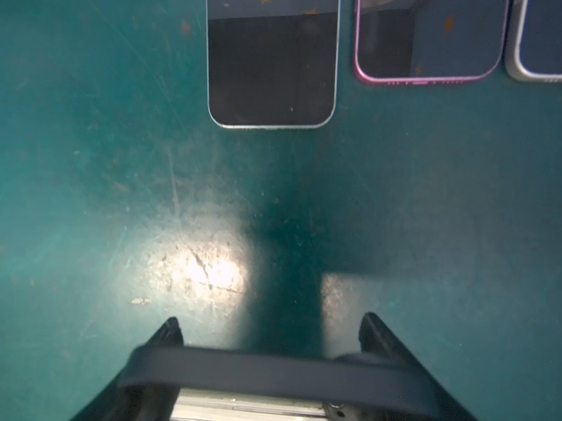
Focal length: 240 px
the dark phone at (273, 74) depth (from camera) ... 12.6 cm.
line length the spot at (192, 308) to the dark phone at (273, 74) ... 14.4 cm.
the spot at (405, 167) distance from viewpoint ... 13.8 cm.
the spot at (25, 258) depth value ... 15.3 cm.
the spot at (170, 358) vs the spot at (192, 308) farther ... The spot at (192, 308).
